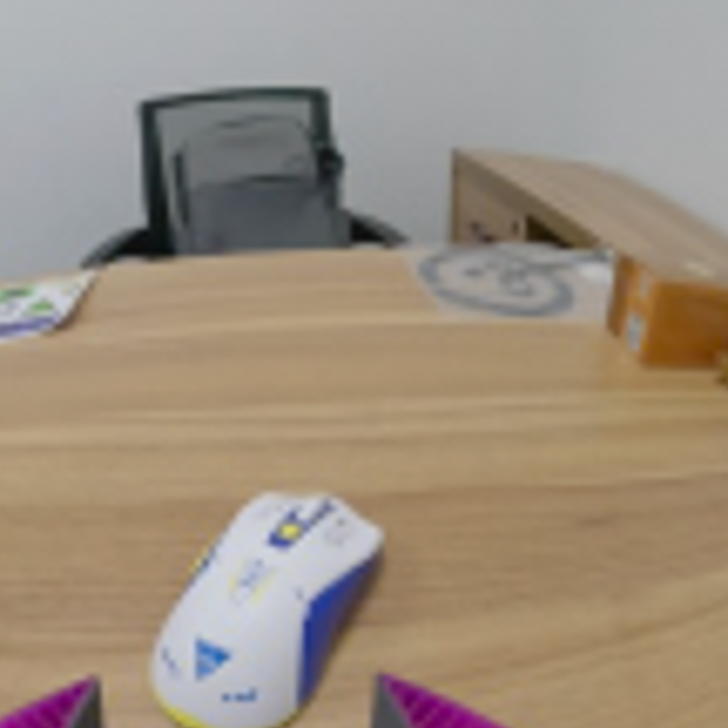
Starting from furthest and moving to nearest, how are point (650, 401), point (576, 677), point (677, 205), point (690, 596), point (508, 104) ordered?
point (508, 104)
point (677, 205)
point (650, 401)
point (690, 596)
point (576, 677)

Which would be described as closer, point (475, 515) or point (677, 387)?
point (475, 515)

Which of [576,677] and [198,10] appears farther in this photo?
[198,10]

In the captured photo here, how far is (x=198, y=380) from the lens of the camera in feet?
1.289

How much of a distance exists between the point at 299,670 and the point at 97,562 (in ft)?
0.390

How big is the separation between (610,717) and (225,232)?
1054 mm

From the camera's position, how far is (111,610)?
223mm

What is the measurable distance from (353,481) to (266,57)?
1529 mm

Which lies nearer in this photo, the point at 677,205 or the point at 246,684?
the point at 246,684

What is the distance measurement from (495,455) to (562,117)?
1.709 metres

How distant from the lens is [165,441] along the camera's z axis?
0.333 meters

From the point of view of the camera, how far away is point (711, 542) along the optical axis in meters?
0.280

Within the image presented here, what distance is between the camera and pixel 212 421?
13.88 inches

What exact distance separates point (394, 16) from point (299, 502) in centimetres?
165.4

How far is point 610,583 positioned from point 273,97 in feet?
4.080

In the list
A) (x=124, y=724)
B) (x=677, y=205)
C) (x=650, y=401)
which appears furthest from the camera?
(x=677, y=205)

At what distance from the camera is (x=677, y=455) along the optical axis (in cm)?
34.9

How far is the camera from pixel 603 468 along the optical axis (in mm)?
332

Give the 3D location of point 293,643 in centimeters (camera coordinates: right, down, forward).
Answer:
(-2.2, 9.9, 19.3)

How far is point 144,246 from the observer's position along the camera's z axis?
1207mm

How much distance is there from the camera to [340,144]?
1.656 m

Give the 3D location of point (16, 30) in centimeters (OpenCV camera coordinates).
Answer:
(-90.1, -102.7, 128.2)

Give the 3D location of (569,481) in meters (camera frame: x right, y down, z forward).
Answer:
(0.120, 0.062, 0.320)
